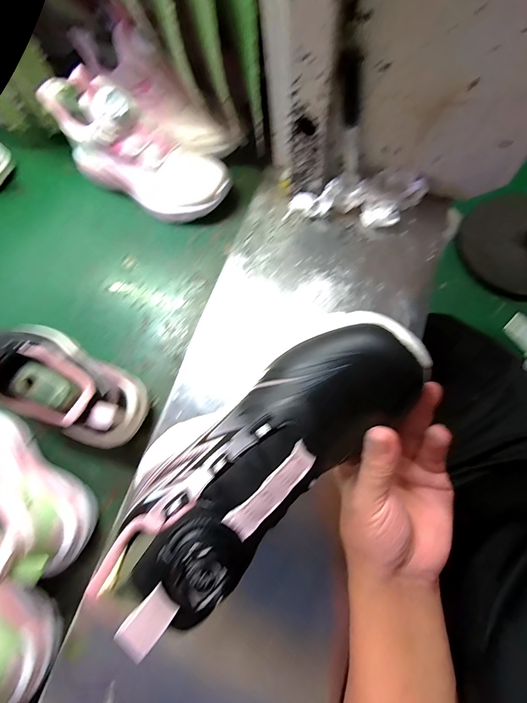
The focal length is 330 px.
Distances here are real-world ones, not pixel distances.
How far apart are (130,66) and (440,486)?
0.560m

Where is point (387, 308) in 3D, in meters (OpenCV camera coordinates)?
(0.136, -0.047, 0.359)

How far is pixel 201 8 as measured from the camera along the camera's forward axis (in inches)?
11.83

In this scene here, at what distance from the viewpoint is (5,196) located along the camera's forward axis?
0.499 m

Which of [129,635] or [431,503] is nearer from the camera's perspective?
[129,635]

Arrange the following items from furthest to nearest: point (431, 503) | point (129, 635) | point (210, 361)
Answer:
1. point (210, 361)
2. point (431, 503)
3. point (129, 635)

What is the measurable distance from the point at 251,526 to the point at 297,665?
126.9 cm

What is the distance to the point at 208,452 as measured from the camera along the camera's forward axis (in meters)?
0.197

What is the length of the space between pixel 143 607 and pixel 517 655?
23.7 centimetres

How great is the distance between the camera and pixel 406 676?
0.207m

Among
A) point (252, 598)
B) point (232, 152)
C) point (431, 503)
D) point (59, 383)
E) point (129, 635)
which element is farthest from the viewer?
point (252, 598)

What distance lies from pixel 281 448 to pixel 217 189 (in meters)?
0.357

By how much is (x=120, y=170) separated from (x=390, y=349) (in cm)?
43.0

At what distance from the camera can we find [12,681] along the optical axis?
272mm

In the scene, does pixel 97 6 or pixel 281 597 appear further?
pixel 281 597

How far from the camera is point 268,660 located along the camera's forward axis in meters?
1.020

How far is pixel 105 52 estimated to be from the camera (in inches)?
16.74

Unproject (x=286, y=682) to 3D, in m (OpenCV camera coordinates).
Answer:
(0.073, 1.030, 1.017)

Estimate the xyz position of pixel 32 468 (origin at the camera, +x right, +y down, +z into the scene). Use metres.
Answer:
(-0.235, 0.119, 0.333)

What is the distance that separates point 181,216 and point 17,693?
0.504 meters

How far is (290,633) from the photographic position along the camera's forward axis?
3.582 feet

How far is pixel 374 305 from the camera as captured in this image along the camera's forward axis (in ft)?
1.186

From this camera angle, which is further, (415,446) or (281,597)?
(281,597)
